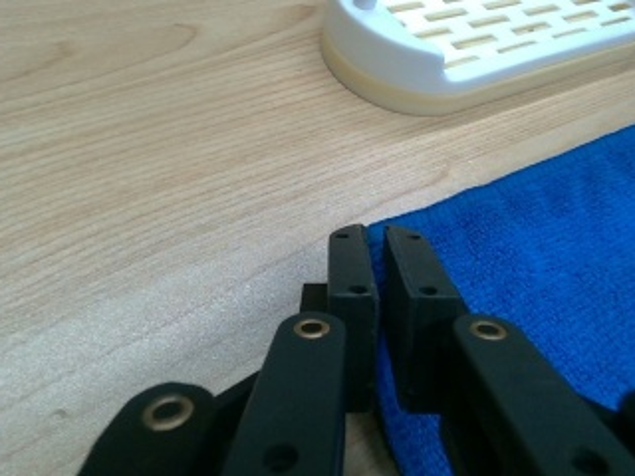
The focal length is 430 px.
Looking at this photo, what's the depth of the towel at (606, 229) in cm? 12.6
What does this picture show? It shows a black gripper at the edge of a blue towel on a wood-grain surface, with a slotted white and cream plastic object nearby.
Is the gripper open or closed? The gripper is closed or nearly closed.
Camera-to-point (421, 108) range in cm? 14.7
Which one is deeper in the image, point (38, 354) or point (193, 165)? point (193, 165)
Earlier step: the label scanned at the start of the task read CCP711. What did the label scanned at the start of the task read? The label read CCP711.
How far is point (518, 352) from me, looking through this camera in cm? 6.2
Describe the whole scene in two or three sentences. A black robotic gripper reaches over a light wood-grain surface, with its fingertips at the corner of a blue towel. Behind it, at the top right, is a white and cream plastic object with a slotted top.
